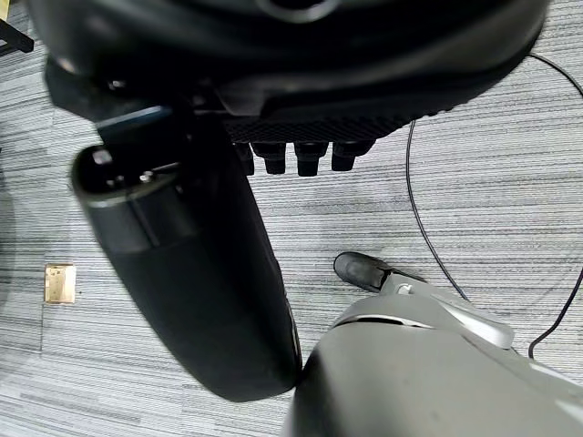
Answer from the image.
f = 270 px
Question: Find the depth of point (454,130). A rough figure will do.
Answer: It's about 58 cm away.

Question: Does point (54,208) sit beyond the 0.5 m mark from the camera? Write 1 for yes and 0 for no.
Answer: 1

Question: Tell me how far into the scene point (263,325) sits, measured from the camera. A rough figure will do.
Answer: It's 8 cm away.

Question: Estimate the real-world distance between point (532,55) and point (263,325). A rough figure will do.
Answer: They're about 77 cm apart.

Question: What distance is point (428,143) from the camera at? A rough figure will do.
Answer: I'd say 58 cm.

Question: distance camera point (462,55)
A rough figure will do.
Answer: 5 cm, roughly.

